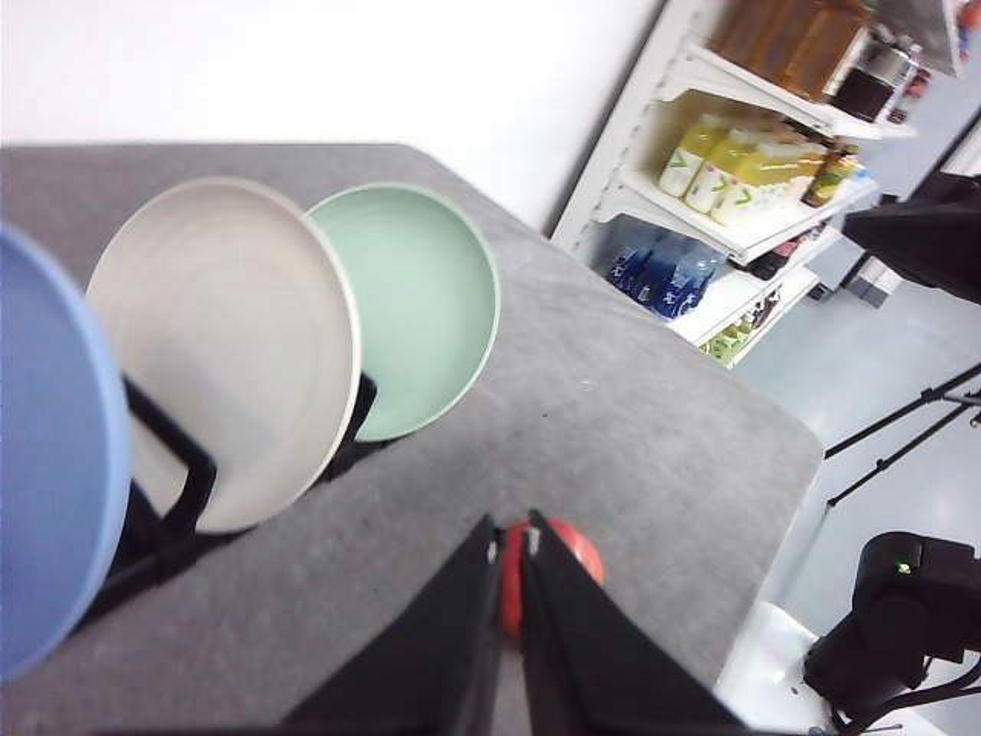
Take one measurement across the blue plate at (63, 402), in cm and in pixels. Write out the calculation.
Real span ≈ 14.7 cm
Opposite edges: (65, 273), (65, 635)
Span in the image = 635 − 273 = 362 px
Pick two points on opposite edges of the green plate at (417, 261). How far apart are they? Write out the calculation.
Real span ≈ 19.2 cm
Opposite edges: (389, 185), (439, 414)
Span in the image = √((439 − 389)² + (414 − 185)²) = 234 px
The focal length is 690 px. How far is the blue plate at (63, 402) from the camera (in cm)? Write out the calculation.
Depth = focal length × real span / span in the image = 690 × 14.7 / 362 = 28.0 cm
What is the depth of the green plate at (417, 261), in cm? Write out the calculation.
Depth = focal length × real span / span in the image = 690 × 19.2 / 234 = 56.6 cm
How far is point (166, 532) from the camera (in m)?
0.401
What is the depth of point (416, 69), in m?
1.108
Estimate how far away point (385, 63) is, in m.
1.047
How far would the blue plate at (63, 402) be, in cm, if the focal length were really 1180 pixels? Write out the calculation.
Depth = focal length × real span / span in the image = 1180 × 14.7 / 362 = 47.9 cm
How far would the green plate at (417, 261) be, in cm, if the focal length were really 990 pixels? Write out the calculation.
Depth = focal length × real span / span in the image = 990 × 19.2 / 234 = 81.2 cm
